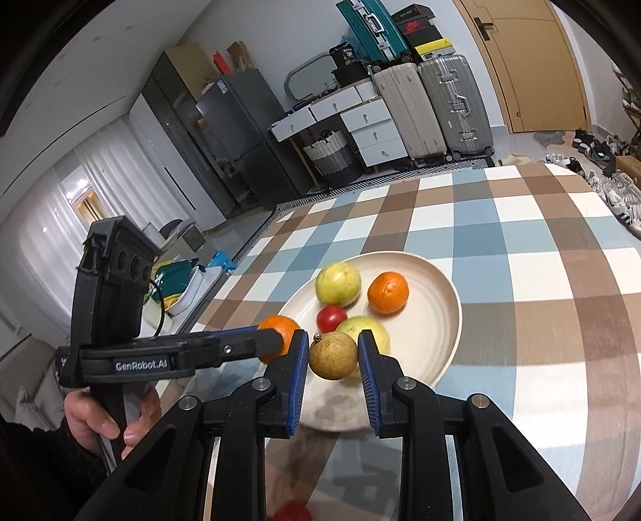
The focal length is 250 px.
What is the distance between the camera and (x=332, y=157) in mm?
1984

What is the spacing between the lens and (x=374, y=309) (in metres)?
0.255

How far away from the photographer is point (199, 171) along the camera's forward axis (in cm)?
284.1

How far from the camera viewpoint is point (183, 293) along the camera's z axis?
0.810m

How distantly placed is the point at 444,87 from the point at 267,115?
66.14 inches

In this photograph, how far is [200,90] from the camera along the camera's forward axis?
187.5 cm

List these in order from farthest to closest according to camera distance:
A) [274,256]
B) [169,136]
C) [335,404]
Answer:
[169,136] > [274,256] > [335,404]

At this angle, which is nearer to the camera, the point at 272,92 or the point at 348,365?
the point at 348,365

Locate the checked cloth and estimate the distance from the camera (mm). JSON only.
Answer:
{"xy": [541, 281], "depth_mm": 190}

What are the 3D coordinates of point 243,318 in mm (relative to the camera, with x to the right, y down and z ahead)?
(-150, 70, 395)

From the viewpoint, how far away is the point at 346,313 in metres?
0.292

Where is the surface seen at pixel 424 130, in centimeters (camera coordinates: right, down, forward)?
(70.3, -112.6, 154.2)

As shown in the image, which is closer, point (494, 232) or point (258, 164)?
point (494, 232)

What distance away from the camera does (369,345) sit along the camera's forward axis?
106 millimetres

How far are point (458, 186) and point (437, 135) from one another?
1581 mm

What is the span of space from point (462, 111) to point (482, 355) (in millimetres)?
1894

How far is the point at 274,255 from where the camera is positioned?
518 mm

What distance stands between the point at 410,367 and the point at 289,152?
8.185 ft

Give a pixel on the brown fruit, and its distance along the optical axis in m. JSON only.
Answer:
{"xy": [333, 356], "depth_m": 0.128}

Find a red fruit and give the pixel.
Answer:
(293, 512)

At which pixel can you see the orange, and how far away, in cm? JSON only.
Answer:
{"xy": [281, 327], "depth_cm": 17.2}
